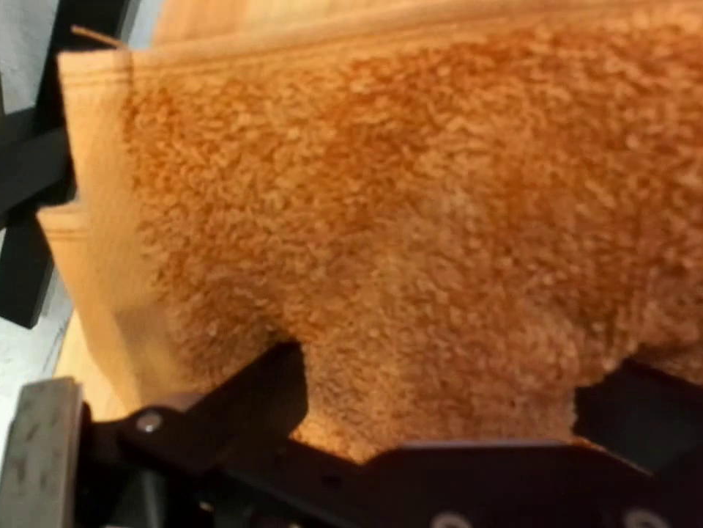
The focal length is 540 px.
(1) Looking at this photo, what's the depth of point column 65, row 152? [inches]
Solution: 26.6 in
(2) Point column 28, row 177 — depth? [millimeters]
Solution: 601 mm
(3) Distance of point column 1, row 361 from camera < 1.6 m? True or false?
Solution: True
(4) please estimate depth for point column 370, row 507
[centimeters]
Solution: 7.5 cm
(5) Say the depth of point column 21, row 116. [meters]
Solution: 0.620 m
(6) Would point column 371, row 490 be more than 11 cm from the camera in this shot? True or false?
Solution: False
